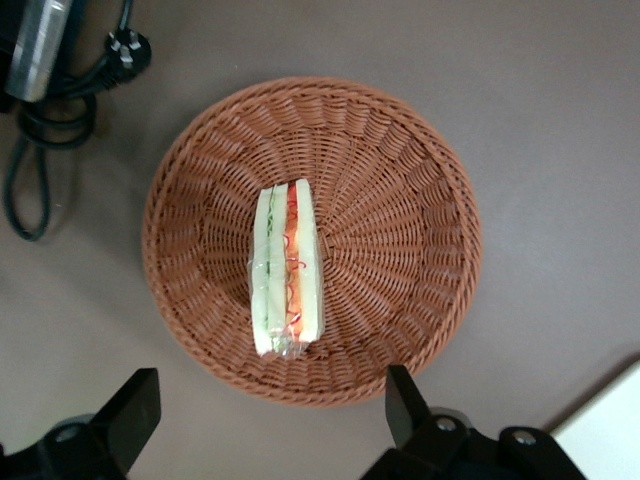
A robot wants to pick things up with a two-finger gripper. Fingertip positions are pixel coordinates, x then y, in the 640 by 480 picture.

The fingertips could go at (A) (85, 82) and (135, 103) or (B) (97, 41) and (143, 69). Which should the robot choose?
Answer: B

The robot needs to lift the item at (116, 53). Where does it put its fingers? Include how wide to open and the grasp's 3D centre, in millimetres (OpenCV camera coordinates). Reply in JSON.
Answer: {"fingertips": [[97, 38], [147, 60]], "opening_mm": 47, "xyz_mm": [-174, -170, 335]}

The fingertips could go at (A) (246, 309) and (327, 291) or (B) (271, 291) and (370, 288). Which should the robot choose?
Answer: A

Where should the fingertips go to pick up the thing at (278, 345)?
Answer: [[233, 305], [338, 284]]

